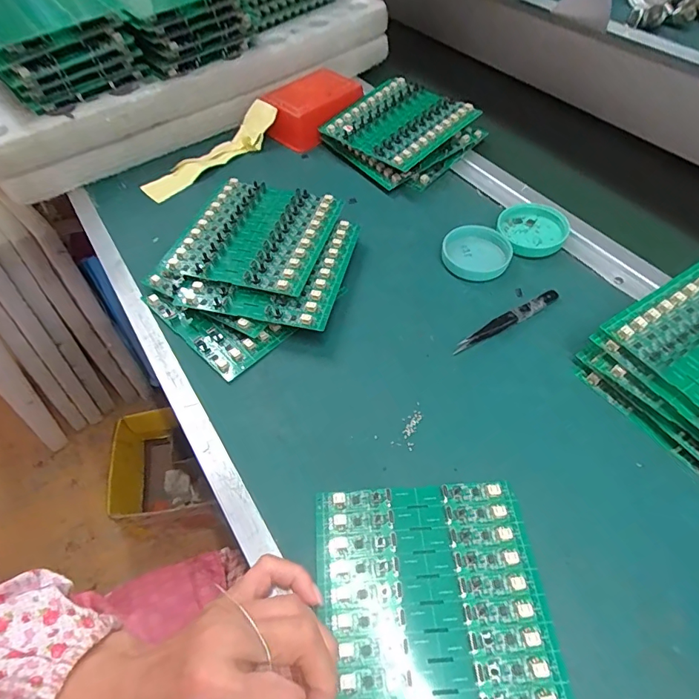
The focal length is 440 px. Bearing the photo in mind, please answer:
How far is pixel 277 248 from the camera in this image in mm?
408

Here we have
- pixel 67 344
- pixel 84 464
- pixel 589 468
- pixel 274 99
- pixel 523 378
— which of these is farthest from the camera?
pixel 84 464

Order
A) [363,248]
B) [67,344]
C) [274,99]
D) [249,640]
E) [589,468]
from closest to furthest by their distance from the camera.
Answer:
[249,640], [589,468], [363,248], [274,99], [67,344]

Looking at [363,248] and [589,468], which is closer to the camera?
[589,468]

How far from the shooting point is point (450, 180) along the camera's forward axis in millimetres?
522

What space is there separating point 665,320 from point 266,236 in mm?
335

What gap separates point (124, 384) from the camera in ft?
3.831

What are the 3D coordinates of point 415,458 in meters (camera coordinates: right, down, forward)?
(0.048, 0.079, 0.321)

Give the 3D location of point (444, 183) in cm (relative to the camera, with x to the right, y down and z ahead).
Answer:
(11.2, -19.4, 52.1)

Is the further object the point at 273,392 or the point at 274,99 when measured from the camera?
the point at 274,99

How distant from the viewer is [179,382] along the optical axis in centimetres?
36.7

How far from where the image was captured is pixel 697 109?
26.55 inches

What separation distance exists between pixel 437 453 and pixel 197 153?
490mm

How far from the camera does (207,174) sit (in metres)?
0.536

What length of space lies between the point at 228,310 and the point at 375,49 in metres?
0.538

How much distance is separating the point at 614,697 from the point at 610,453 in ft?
0.478

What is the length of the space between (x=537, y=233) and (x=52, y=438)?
1.228m

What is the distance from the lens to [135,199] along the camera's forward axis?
51.8cm

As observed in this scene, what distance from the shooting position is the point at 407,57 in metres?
0.717

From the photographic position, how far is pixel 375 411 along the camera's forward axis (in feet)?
1.130

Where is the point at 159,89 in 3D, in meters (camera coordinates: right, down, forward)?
(-0.228, -0.313, 0.535)

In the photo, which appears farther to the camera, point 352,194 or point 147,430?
point 147,430

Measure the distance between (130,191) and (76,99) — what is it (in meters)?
0.111
